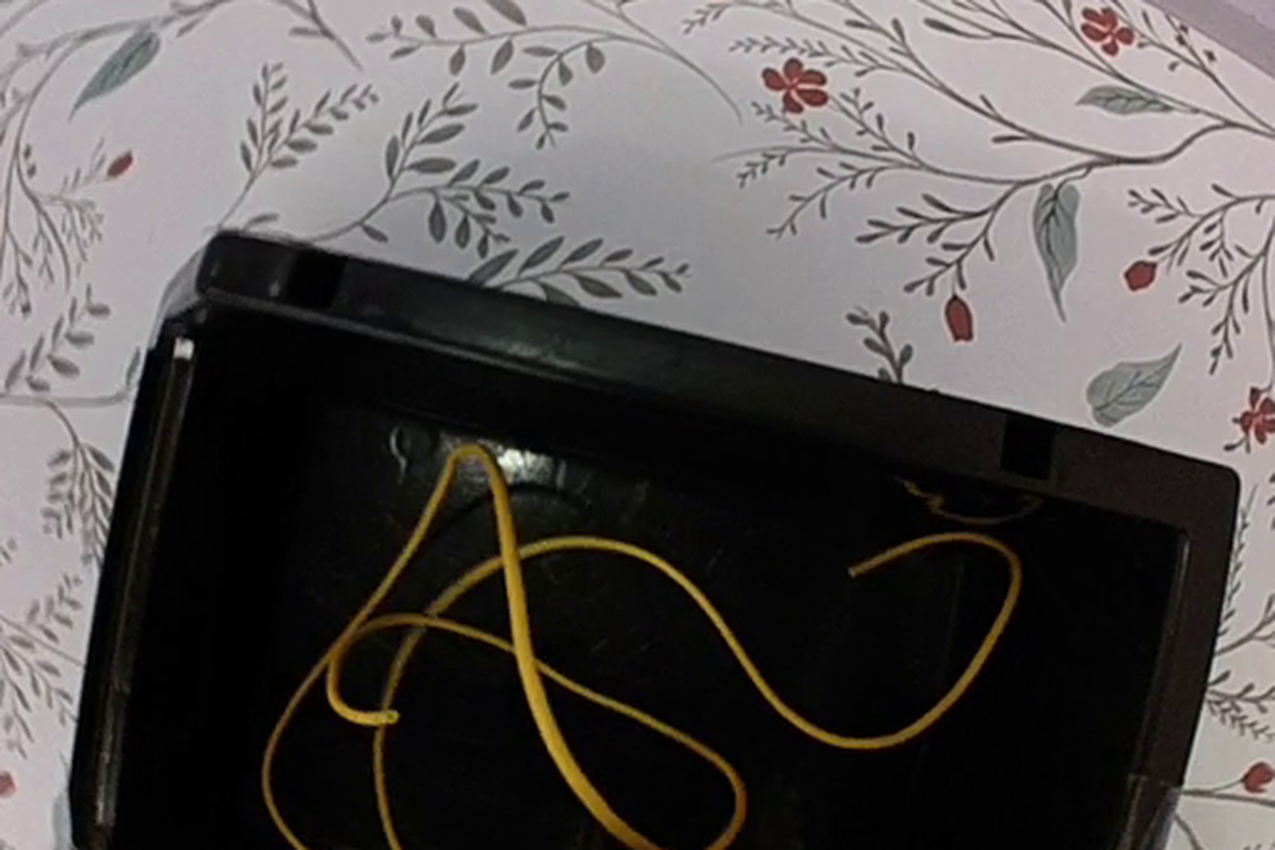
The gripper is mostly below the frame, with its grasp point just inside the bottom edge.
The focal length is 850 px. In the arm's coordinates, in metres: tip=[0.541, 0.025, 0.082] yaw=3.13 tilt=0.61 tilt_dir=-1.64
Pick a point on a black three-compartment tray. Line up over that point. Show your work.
Black three-compartment tray: pixel (237, 505)
Where the gripper would land: (667, 713)
Gap right in the image ≈ -0.082 m
Gap up in the image ≈ 0.041 m
Image right, in the arm's axes = (cos(yaw), sin(yaw)) = (cos(3.13), sin(3.13)) = (-1.000, 0.012)
Image up, in the arm's axes = (-sin(yaw), cos(yaw)) = (-0.012, -1.000)
Move = gap right · image right + gap up · image up = -0.082 · (-1.000, 0.012) + 0.041 · (-0.012, -1.000) = (0.082, -0.042) m
Goal = tip + move = (0.541, 0.025) + (0.082, -0.042) = (0.623, -0.017) m
Distance to move = √(0.082² + (-0.042)²) = 0.092 m
Already lined up (within 0.02 m)? 0.092 ≥ 0.02, so no
